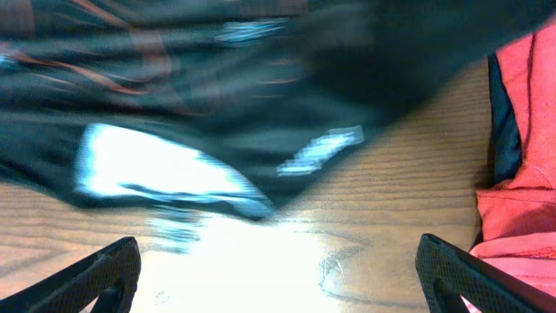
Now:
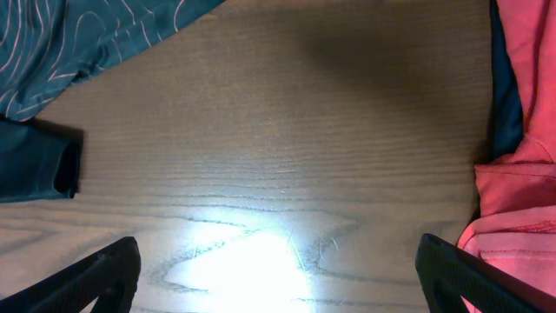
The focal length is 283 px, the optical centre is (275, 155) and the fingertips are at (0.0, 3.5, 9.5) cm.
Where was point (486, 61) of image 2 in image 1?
[483, 89]
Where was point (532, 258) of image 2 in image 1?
[537, 284]
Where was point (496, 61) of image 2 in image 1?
[493, 90]
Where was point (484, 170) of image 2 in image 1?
[485, 195]
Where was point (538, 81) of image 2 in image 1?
[532, 109]
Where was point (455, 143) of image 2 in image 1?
[457, 168]
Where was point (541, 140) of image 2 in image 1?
[539, 167]
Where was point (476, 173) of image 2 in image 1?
[478, 198]
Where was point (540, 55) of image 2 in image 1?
[532, 85]
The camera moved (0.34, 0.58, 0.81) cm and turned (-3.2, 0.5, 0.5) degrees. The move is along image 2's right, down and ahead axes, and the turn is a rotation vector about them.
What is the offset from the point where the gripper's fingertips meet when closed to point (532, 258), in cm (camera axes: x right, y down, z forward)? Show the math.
Match in image 1: (537, 284)
Lens distortion: small
Without the rotation = (537, 284) rotated by (3.2, -0.5, -0.5) degrees = (528, 262)
Disparity in x = 528 - 532 = -4 px, too small to triangulate
Depth ~ 19.3 cm
Right of the camera ~ 17.8 cm
Down from the camera ~ 7.1 cm
Offset = (right, down, depth) - fingertips = (17.8, 7.1, 19.3) - (0.0, 3.5, 9.5) = (17.8, 3.6, 9.8) cm
Between the fingers? no
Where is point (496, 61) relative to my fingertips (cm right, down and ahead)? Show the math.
Match in image 1: (493, 90)
Lens distortion: small
Without the rotation = (493, 90) rotated by (3.2, -0.5, -0.5) degrees = (492, 72)
Disparity in y = 72 - 61 = 11 px
Pixels from centre = 72 - 155 = -83 px
Depth = (focal length * move down - pixels from centre * move ahead) / disparity = (283 * 0.58 - (-83) * 0.81) / 11 = (164.14 - (-67.23)) / 11 = 231.37 / 11 = 21.0 cm
Right of the camera ~ 16.6 cm
Down from the camera ~ -7.1 cm
Offset = (right, down, depth) - fingertips = (16.6, -7.1, 21.0) - (0.0, 3.5, 9.5) = (16.6, -10.6, 11.5) cm
Between the fingers? no
